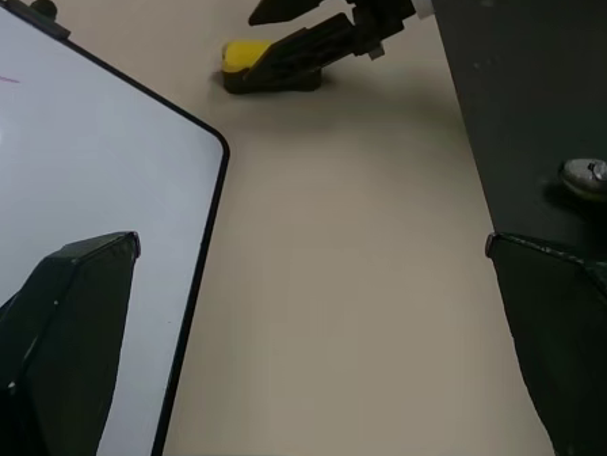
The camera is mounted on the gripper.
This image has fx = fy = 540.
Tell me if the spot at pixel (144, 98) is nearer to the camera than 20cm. no
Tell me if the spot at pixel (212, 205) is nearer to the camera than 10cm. no
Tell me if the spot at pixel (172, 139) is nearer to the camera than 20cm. no
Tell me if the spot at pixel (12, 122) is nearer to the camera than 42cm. yes
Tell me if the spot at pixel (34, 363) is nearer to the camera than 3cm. no
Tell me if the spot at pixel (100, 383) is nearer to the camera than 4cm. no
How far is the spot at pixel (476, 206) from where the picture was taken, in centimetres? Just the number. 32.0
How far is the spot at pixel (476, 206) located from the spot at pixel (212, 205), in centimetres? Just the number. 15.6
